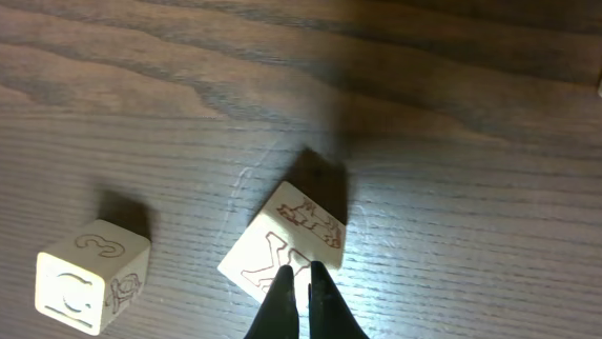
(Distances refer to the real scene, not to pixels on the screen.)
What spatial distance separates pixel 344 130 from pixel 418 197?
0.118 feet

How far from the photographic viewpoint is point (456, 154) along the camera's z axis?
0.12 meters

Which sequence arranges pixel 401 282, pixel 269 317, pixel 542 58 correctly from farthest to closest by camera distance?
1. pixel 401 282
2. pixel 542 58
3. pixel 269 317

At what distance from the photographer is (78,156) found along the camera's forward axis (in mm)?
146

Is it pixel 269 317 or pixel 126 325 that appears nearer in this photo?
pixel 269 317

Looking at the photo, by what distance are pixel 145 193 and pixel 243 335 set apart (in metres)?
0.08

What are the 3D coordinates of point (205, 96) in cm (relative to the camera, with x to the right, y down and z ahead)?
(-3.6, -2.8, 12.8)

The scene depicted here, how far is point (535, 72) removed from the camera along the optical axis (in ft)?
0.35

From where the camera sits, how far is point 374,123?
0.12 meters

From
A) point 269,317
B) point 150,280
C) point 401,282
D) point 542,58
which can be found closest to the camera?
point 269,317

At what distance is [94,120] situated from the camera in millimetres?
140

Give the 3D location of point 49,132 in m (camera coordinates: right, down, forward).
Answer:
(-0.111, -0.016, 0.146)

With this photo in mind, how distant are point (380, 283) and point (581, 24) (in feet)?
0.35

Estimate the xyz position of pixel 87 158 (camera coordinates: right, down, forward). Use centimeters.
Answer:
(-9.3, -0.5, 14.6)

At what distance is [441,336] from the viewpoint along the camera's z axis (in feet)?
0.45

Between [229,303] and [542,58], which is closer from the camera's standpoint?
[542,58]

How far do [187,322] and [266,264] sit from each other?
8.0cm

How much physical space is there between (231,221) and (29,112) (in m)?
0.10

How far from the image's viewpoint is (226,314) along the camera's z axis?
15.4cm

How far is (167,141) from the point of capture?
136mm

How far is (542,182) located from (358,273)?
0.234ft

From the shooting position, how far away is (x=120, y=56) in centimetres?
13.0
